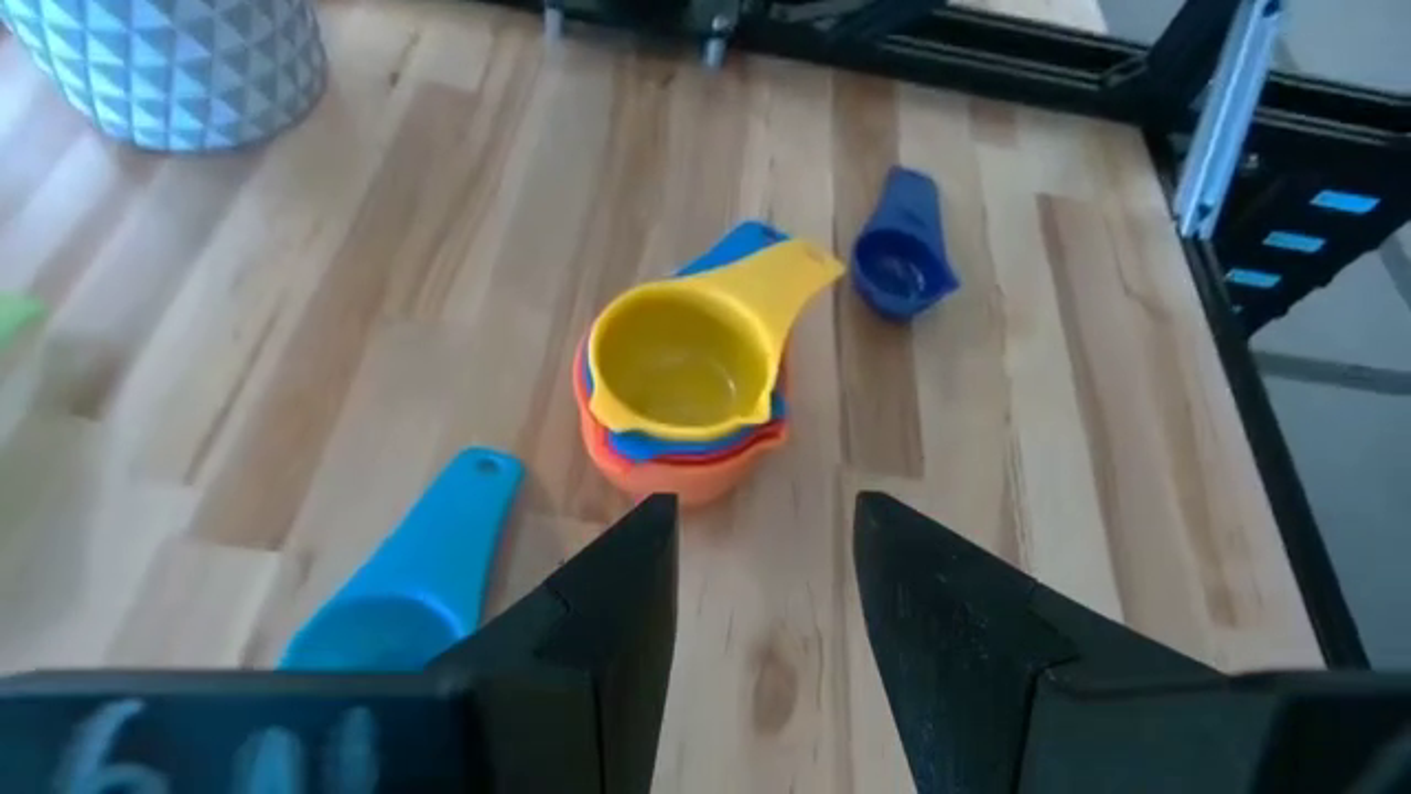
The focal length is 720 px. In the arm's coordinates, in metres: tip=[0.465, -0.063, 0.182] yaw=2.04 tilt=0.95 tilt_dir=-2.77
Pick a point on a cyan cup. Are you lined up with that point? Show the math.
Cyan cup: pixel (408, 578)
Spot straight below the gripper: (671, 735)
Offset right in the image ~ -0.099 m
Offset up in the image ~ 0.046 m
Image right, in the arm's axes = (cos(yaw), sin(yaw)) = (cos(2.04), sin(2.04)) = (-0.452, 0.892)
Image up, in the arm's axes = (-sin(yaw), cos(yaw)) = (-0.892, -0.452)
Move = offset right * image right + offset up * image up = -0.099 * (-0.452, 0.892) + 0.046 * (-0.892, -0.452) = (0.004, -0.109) m
Goal = tip + move = (0.465, -0.063) + (0.004, -0.109) = (0.469, -0.172) m
Distance to move = sqrt(0.004**2 + (-0.109)**2) = 0.109 m
Lined up (within 0.02 m)? 0.109 >= 0.02, so no
